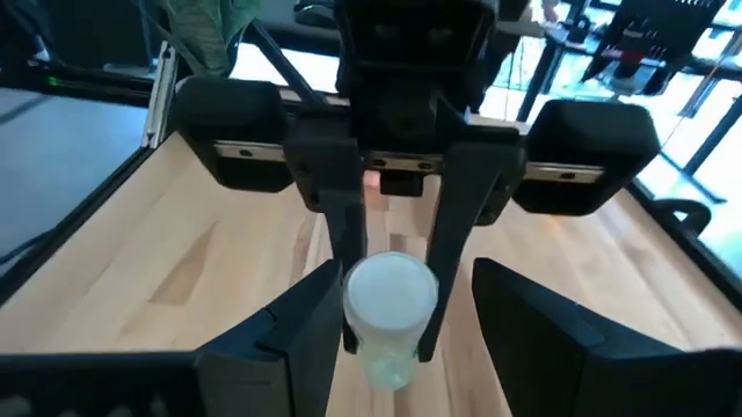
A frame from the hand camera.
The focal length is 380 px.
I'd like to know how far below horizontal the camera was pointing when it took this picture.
38°
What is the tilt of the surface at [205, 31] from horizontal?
88°
